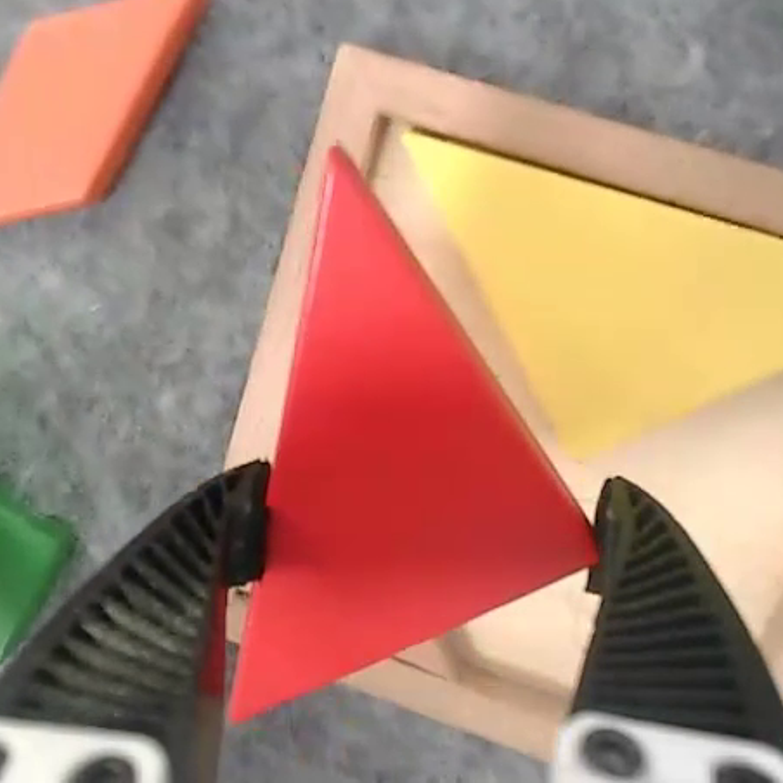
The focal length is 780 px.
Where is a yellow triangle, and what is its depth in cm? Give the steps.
Pixel: (626, 298)
Edge pixels: (592, 454), (665, 205)
Size in pixels = sqrt((665 - 592)**2 + (454 - 205)**2) = 259 px
Actual size ~ 4.7 cm
Distance from the camera = focal length * actual size / size in pixels = 780 * 4.7 / 259 = 14.2 cm
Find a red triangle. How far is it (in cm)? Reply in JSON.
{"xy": [392, 470], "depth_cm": 11.2}
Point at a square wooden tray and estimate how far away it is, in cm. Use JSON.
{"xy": [556, 123], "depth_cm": 14.5}
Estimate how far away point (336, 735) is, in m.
0.18
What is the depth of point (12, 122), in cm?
16.2
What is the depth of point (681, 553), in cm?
10.5
